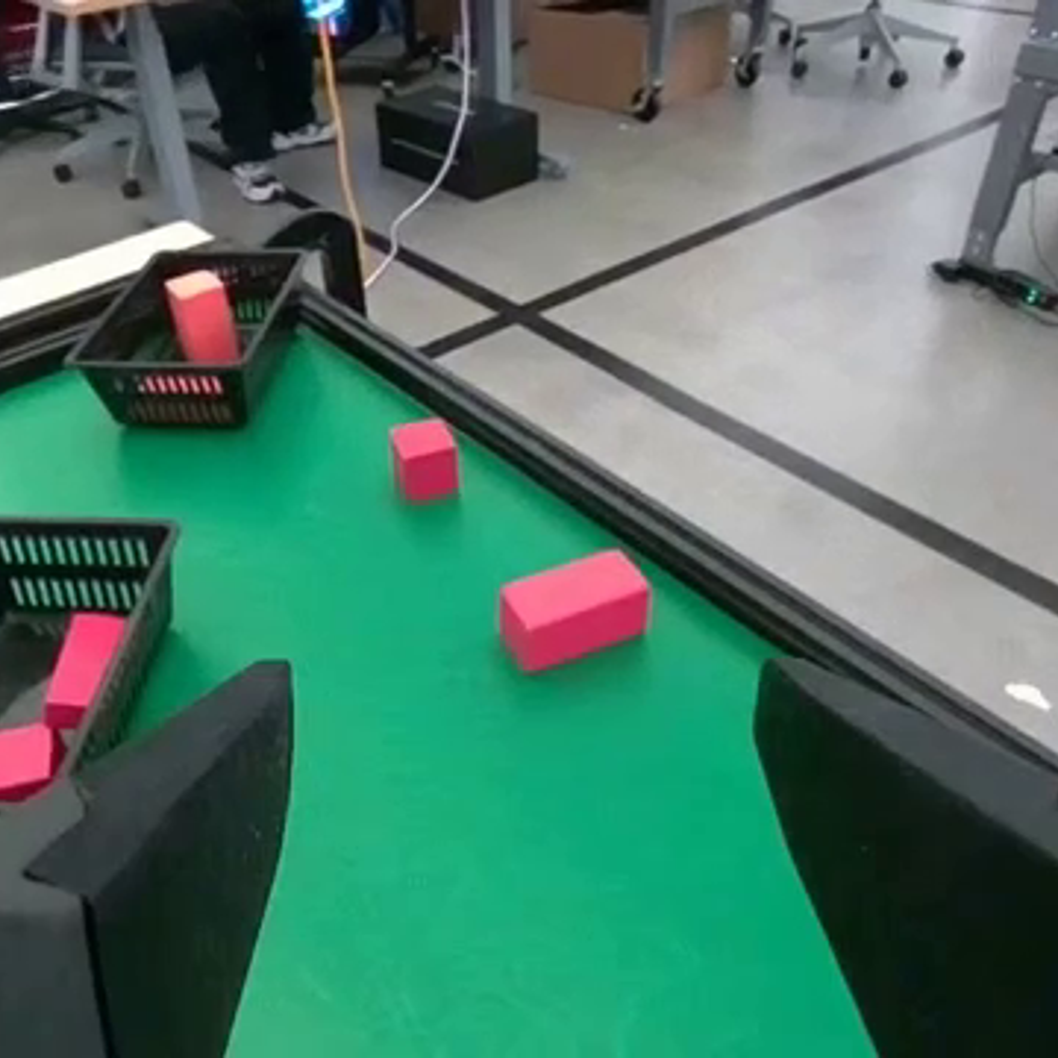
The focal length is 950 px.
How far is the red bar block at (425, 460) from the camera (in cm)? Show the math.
Actual span ≈ 4.1 cm
Edge pixels: (419, 421), (431, 497)
Span in the image = √((431 − 419)² + (497 − 421)²) = 77 px
Distance = focal length × actual span / span in the image = 950 × 4.1 / 77 = 50.6 cm
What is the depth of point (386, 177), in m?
3.237
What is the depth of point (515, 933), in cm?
32.9
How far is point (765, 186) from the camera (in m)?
2.992
